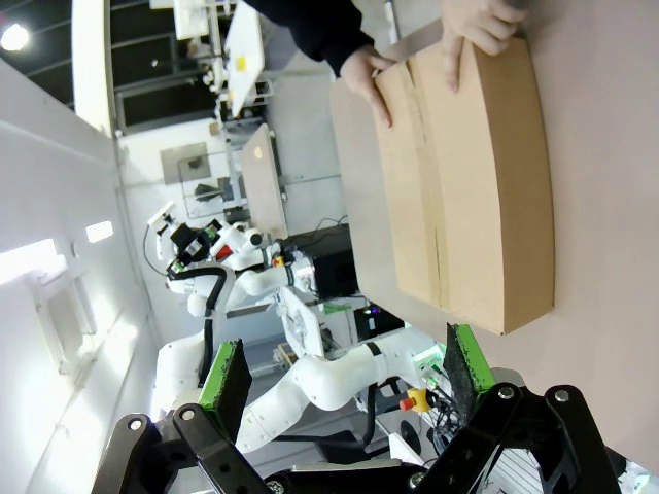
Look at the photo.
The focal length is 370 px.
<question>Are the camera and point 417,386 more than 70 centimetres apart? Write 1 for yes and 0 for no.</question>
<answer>1</answer>
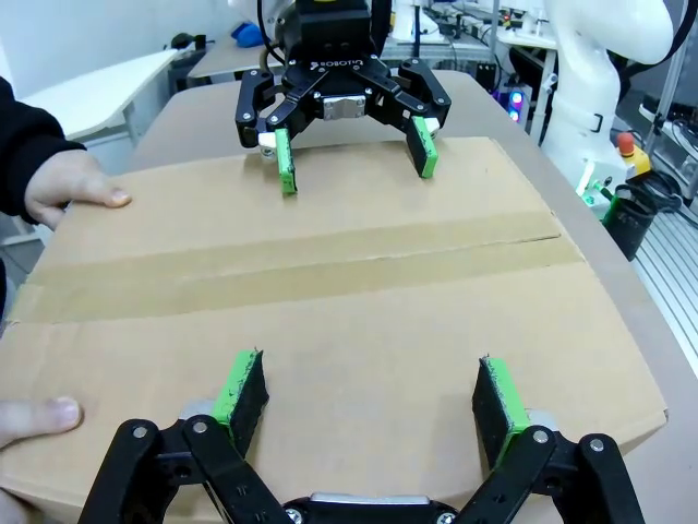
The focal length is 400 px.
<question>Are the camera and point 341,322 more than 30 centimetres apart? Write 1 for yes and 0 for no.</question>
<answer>0</answer>
